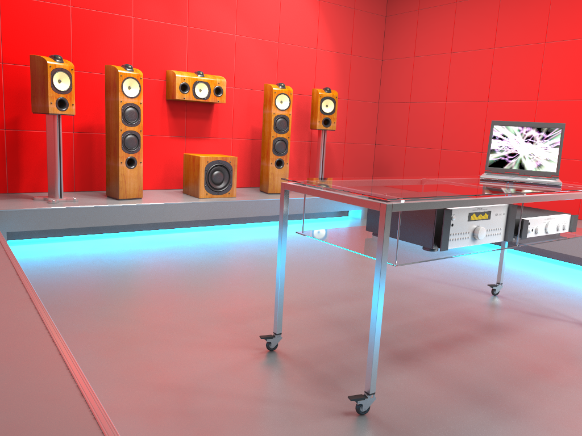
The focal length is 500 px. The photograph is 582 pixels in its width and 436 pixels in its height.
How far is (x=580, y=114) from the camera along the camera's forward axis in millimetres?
4239

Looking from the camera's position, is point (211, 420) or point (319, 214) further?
point (319, 214)

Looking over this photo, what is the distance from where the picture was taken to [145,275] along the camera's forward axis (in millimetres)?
2912

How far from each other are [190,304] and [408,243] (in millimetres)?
1157

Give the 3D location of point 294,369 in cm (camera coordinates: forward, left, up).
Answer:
(186, -1, -56)

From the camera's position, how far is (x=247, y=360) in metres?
1.91

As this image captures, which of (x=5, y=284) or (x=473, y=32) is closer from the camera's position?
(x=5, y=284)

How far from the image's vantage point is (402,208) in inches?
59.2

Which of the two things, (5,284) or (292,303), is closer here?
(5,284)

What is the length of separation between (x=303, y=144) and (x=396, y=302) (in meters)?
3.21

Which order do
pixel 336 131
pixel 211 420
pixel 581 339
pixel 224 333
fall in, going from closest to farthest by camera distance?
pixel 211 420, pixel 224 333, pixel 581 339, pixel 336 131

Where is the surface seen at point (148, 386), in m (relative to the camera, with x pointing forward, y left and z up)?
(1.69, 0.48, -0.56)

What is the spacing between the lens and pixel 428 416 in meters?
1.60

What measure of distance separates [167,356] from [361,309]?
40.6 inches

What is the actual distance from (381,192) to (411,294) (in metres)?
1.36

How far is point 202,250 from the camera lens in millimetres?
3565

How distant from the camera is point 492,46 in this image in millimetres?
4863

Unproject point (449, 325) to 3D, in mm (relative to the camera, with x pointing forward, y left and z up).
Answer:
(2388, -753, -510)

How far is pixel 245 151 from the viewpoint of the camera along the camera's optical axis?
17.0 feet

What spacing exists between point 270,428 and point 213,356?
20.0 inches

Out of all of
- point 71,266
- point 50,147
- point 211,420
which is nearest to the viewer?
point 211,420

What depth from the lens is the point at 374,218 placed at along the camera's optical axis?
1945 mm

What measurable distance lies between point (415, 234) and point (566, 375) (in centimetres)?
84
